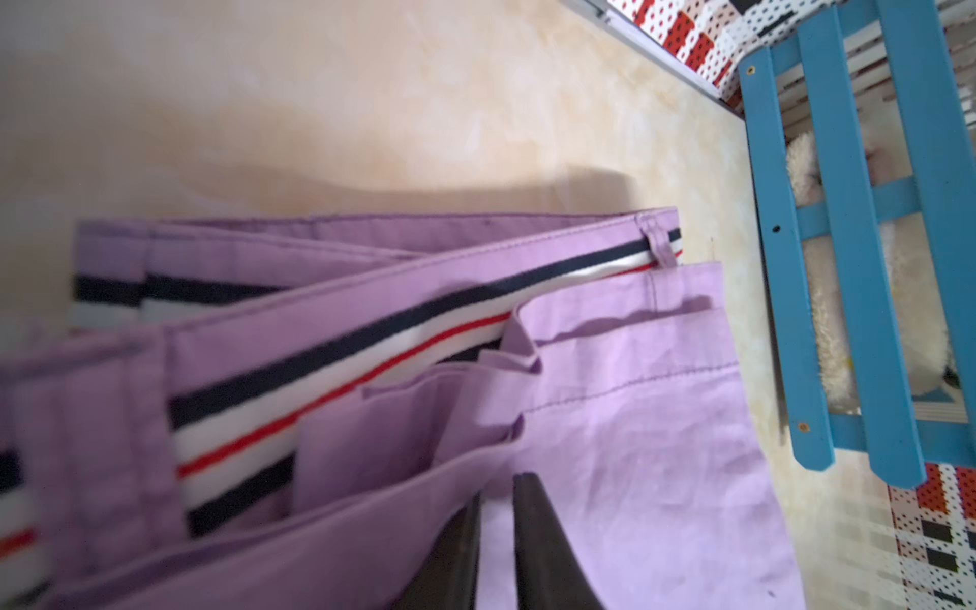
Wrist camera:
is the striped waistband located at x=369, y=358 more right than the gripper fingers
No.

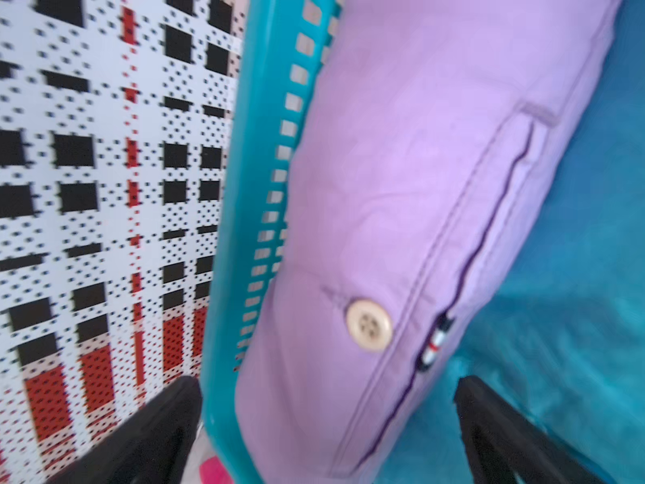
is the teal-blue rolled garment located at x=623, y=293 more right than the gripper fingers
Yes.

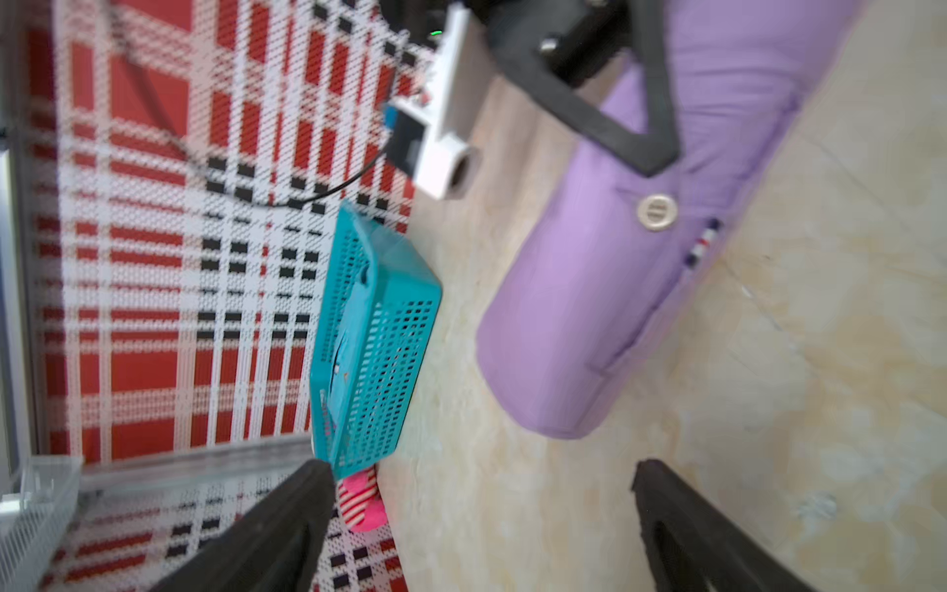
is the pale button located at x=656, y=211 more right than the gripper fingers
Yes.

